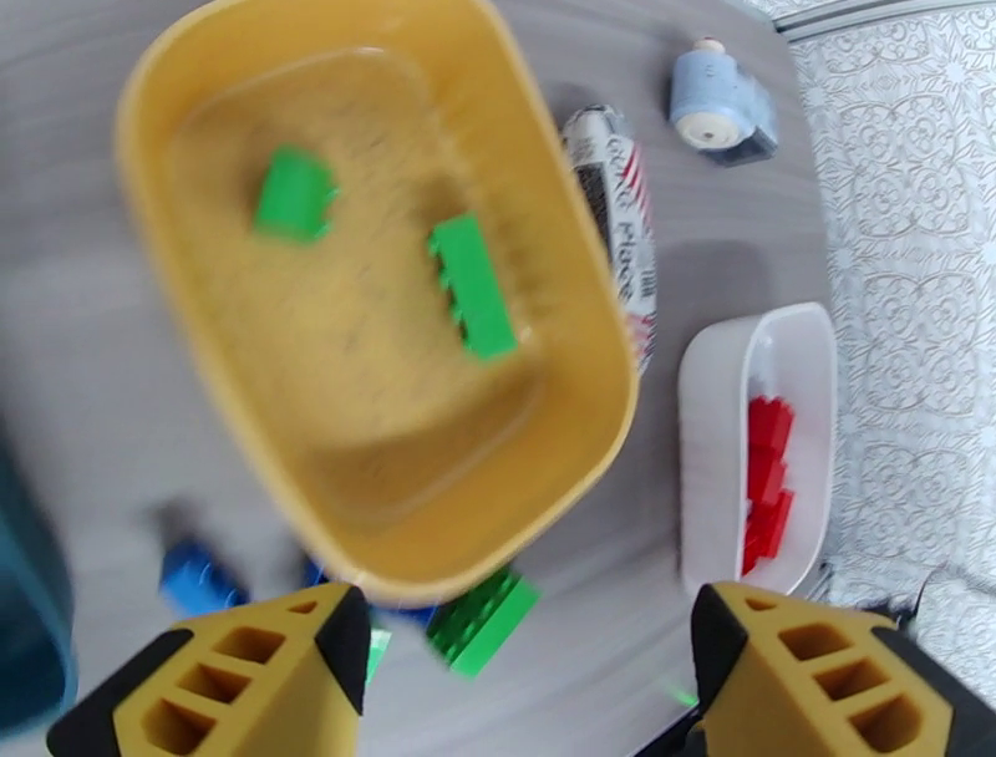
[request] Starting from the centre of the picture, which direction leads away from the white bin at x=707, y=410, left or right?
[reply] left
[request] If the left and right halves of the photo were swapped, would the part of the white bin at x=707, y=410 end up in the left half?
[reply] yes
